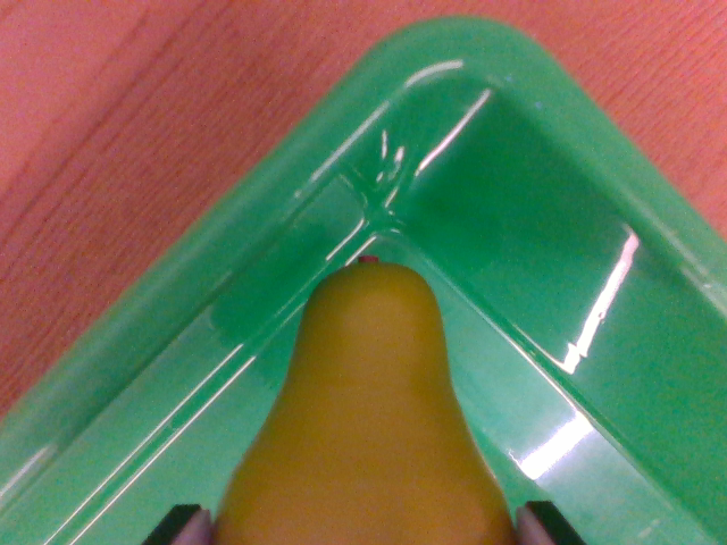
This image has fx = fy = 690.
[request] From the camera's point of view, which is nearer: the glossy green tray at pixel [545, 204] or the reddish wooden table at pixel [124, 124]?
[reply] I'd say the glossy green tray.
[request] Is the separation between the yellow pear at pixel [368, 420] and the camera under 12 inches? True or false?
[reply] true
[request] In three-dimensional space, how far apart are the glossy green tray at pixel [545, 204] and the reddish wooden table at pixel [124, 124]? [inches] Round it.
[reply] That's roughly 6 inches.
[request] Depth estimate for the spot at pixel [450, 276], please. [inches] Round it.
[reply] Maybe 10 inches.
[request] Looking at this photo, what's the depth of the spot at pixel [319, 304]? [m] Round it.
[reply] Estimated at 0.15 meters.
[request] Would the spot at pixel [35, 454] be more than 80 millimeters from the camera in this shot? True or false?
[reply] true
